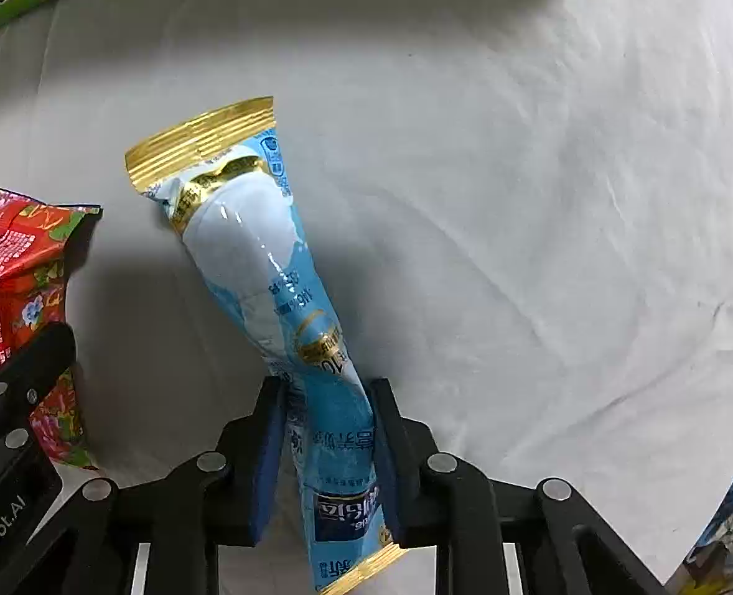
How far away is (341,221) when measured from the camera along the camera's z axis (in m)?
0.103

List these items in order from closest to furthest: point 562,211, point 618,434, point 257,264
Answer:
point 257,264 → point 562,211 → point 618,434

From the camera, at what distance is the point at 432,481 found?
6.8 cm

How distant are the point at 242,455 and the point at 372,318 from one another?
54 millimetres

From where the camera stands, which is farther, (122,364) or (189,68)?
(122,364)

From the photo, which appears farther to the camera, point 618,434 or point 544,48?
point 618,434

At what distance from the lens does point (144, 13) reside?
0.269 feet

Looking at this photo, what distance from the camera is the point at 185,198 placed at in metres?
0.078

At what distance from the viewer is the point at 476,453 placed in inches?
4.80

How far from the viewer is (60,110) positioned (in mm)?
87

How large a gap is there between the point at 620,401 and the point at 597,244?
64 mm

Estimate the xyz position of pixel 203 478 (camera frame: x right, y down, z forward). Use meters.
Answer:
(-0.030, 0.035, 0.062)

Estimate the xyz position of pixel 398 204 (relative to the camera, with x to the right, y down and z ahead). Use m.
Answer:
(0.009, -0.025, 0.103)

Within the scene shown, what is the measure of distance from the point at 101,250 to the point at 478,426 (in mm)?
135

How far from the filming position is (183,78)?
0.090 metres

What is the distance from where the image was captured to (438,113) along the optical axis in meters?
0.098

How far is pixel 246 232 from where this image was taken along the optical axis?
81 mm

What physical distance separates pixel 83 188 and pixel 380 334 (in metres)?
0.105

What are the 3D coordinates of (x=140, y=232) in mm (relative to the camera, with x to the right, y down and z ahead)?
(-67, -20, 100)

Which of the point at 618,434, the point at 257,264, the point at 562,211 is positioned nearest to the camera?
the point at 257,264

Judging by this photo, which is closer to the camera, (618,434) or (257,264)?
(257,264)

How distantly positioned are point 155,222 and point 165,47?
0.056 m

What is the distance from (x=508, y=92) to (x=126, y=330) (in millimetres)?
141
